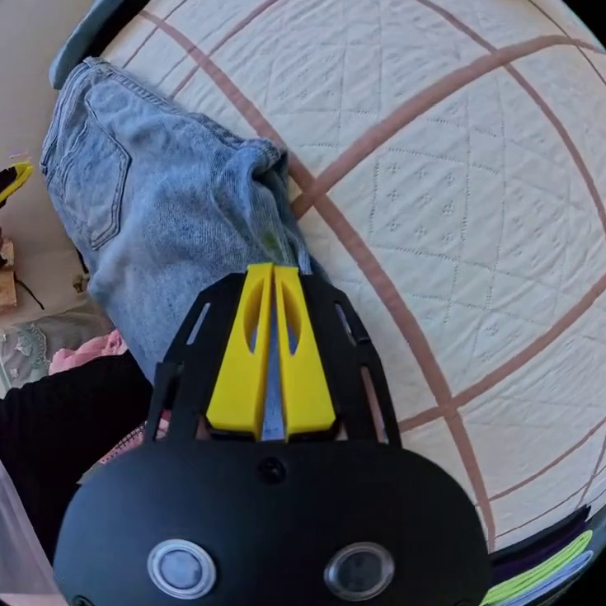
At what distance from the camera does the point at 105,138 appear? The picture puts the point at 105,138 at a depth of 8.3 inches.
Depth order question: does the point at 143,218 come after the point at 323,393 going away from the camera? yes
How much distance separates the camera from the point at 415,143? The distance between the lens and the point at 415,143 is 5.9 inches.
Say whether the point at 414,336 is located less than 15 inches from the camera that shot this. yes
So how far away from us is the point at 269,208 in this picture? By my estimate, the point at 269,208 is 6.5 inches from the camera.
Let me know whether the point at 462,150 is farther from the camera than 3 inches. yes
